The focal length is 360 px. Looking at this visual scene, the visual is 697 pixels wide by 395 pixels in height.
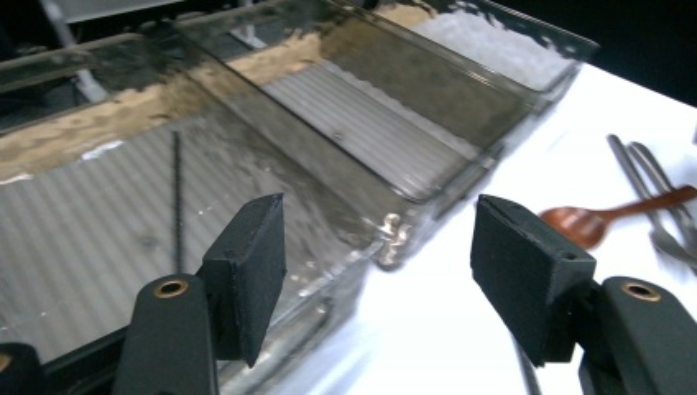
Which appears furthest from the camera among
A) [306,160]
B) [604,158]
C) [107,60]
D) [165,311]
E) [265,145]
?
[604,158]

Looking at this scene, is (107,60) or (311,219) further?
(107,60)

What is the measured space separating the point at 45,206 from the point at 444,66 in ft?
1.094

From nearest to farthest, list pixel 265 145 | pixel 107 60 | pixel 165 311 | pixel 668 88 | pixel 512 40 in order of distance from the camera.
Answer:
pixel 165 311
pixel 265 145
pixel 107 60
pixel 512 40
pixel 668 88

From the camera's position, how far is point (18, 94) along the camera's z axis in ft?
0.819

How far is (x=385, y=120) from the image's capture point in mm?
364

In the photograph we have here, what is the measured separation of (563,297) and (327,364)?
165 millimetres

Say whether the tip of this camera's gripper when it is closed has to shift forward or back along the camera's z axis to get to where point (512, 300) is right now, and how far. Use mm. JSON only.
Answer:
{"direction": "back", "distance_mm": 31}

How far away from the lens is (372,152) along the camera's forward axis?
0.332m

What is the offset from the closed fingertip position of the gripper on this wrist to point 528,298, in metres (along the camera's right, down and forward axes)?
(0.029, 0.014, -0.037)

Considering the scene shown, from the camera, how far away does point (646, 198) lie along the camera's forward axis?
32.6 cm

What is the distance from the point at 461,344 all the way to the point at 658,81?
56.7cm

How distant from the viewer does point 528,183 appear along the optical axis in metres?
0.325

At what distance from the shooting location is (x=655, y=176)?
0.346 meters

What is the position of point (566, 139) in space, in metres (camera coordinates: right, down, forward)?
(0.231, -0.062, 0.376)

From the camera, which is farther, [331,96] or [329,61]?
[329,61]

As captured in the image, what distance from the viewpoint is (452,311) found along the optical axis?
23.6cm

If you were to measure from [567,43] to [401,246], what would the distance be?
32.0 cm

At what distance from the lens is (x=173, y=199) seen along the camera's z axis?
269 millimetres

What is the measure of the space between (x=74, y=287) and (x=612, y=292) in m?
0.270

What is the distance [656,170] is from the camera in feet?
1.154

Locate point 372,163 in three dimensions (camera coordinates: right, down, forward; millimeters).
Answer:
(21, -31, 321)

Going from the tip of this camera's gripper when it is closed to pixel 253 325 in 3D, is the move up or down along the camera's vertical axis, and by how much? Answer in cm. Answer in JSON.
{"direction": "down", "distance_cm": 1.9}

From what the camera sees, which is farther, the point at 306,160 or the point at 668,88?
the point at 668,88

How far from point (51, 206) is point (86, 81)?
0.098m

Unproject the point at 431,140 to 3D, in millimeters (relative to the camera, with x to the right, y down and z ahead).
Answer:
(81, -56, 349)

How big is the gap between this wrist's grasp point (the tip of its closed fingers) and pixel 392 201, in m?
0.091
